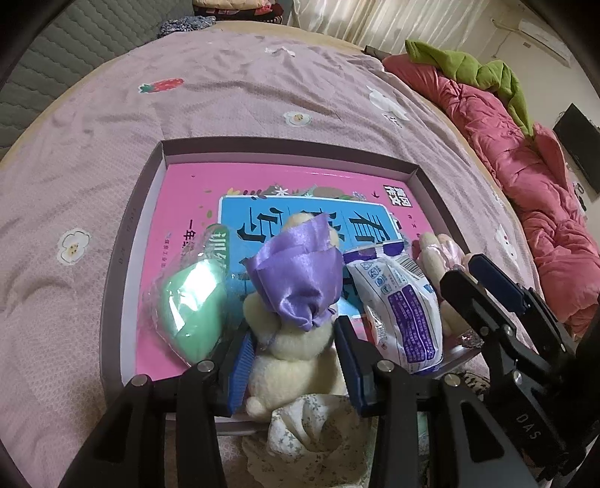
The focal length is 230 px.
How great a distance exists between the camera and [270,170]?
21.4 cm

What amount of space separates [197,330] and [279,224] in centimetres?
10.8

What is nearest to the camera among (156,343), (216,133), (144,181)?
(156,343)

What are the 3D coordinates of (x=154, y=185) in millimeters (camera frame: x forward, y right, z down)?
(164, -124, -67)

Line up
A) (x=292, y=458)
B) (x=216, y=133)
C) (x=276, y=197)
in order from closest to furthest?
(x=292, y=458), (x=276, y=197), (x=216, y=133)

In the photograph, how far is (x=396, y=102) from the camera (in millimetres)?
412

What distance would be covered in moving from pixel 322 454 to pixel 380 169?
27.6 cm

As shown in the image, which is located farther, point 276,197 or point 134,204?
point 276,197

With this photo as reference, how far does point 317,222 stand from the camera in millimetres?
96

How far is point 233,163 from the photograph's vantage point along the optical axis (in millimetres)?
206

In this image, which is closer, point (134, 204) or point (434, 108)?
point (134, 204)

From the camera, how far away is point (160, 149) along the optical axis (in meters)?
0.167

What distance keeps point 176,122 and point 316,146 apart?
17.4cm

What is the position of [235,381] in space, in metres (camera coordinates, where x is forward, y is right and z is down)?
(0.071, -0.022, 0.042)

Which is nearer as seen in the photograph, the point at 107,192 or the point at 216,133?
the point at 107,192

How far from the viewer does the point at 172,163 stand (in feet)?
0.612

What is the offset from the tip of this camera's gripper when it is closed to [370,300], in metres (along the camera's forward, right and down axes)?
(0.027, 0.053, -0.007)

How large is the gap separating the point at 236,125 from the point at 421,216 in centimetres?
24.5

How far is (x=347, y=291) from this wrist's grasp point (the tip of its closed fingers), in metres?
0.055

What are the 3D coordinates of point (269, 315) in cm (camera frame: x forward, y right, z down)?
(9.5, -1.2, 2.2)

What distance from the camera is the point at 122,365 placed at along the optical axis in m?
0.096

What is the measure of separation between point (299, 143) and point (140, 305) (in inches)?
7.88

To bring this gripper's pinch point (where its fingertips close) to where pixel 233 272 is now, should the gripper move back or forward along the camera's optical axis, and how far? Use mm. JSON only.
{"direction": "forward", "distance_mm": 25}

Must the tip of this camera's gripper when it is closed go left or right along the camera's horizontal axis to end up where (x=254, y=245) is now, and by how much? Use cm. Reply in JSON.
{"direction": "left", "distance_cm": 3.2}

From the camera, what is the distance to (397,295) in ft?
0.474

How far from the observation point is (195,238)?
161 mm

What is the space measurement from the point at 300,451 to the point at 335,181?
230mm
